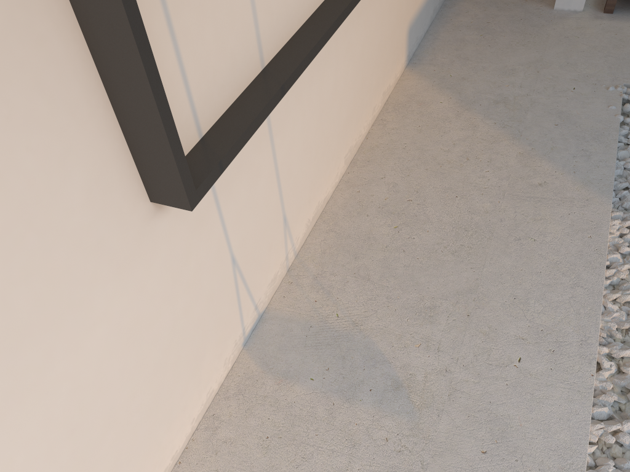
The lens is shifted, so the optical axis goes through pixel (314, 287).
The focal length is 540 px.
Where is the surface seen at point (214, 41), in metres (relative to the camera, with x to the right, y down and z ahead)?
(-0.23, -0.55, 1.22)

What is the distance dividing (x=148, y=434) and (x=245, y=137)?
79cm

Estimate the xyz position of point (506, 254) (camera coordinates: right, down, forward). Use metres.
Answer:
(0.71, -0.12, 2.01)

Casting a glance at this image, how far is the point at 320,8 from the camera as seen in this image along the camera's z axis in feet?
5.51

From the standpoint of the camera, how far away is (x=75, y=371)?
3.56 ft

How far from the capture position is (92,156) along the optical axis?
3.24 ft

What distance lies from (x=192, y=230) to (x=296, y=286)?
0.69 meters

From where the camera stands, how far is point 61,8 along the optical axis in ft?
2.79

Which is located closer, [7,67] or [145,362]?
[7,67]

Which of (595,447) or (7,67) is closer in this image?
(7,67)

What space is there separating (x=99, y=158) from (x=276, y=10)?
729 mm

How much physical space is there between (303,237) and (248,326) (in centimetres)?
46

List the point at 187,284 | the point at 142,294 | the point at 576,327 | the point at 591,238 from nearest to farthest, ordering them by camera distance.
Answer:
the point at 142,294, the point at 187,284, the point at 576,327, the point at 591,238

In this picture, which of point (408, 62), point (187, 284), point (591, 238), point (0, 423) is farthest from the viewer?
point (408, 62)

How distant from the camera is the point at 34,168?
88 centimetres

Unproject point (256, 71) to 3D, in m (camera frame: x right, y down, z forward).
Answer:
(-0.15, -0.57, 1.43)

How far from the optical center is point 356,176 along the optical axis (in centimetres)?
238

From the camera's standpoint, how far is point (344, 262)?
6.71 ft

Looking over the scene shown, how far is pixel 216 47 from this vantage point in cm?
123

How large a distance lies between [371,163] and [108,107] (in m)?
1.58

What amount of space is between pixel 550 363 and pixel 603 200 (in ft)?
2.78

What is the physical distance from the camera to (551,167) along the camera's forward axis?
2309 mm

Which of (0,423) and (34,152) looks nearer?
(34,152)
